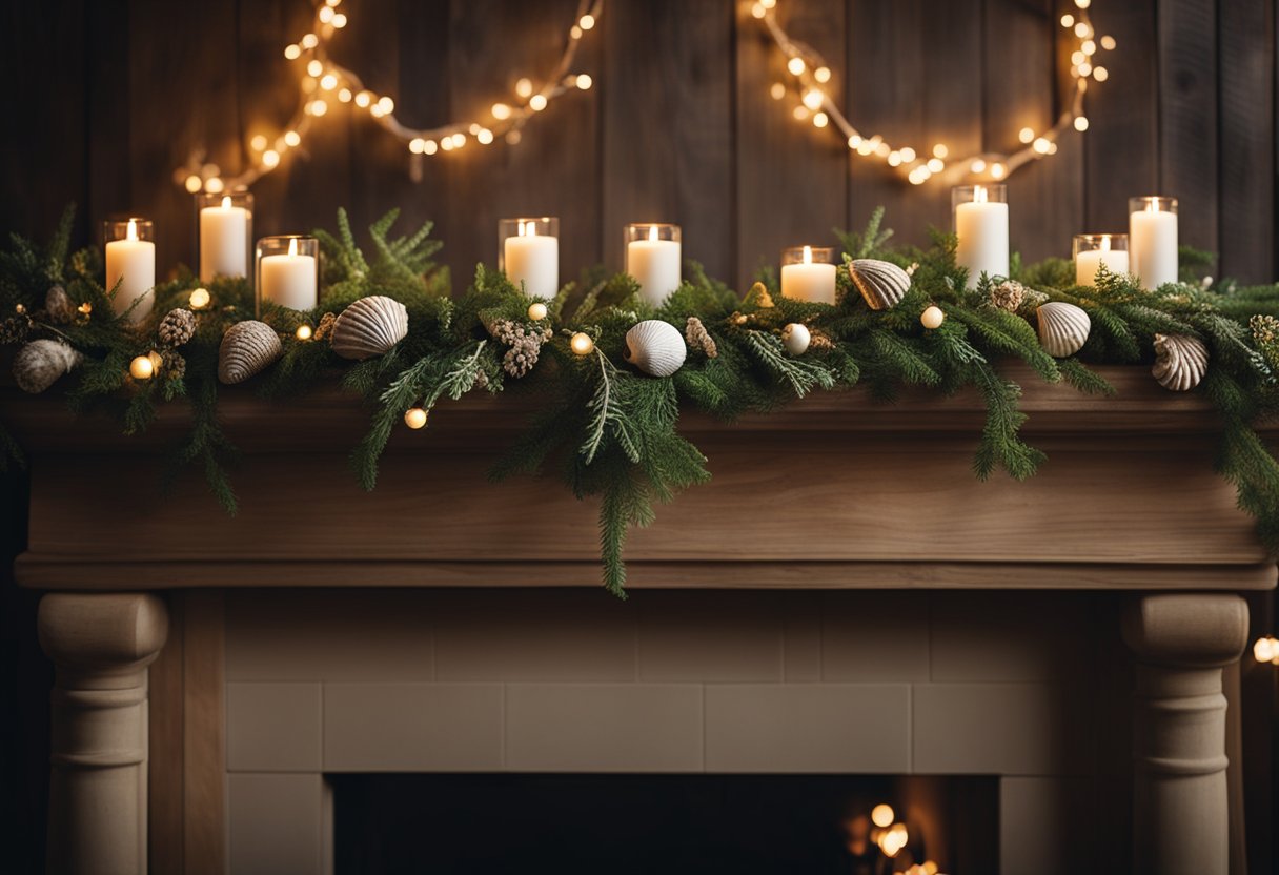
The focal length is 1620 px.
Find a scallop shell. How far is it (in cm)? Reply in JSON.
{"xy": [370, 328], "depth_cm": 182.5}
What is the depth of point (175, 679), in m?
2.074
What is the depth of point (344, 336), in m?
1.831
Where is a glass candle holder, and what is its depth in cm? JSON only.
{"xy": [981, 229], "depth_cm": 196.3}
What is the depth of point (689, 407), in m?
1.872
